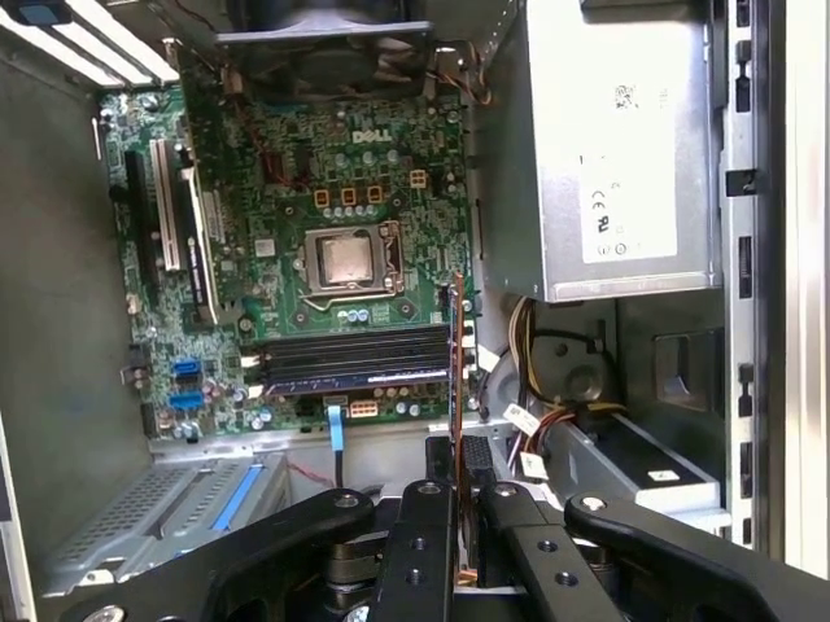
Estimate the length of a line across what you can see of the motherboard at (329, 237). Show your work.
Actual size ≈ 24.5 cm
Edges: (121, 255), (469, 225)
Apparent size = sqrt((469 - 121)^2 + (255 - 225)^2) = 349 px
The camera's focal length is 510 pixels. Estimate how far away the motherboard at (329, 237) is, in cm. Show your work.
Distance from the camera = focal length * actual size / apparent size = 510 * 24.5 / 349 = 35.8 cm
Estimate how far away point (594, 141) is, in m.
0.220
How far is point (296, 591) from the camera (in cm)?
10.2
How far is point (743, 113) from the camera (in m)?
0.212
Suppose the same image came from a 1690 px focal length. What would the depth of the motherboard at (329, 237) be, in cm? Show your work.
Distance from the camera = focal length * actual size / apparent size = 1690 * 24.5 / 349 = 118.6 cm
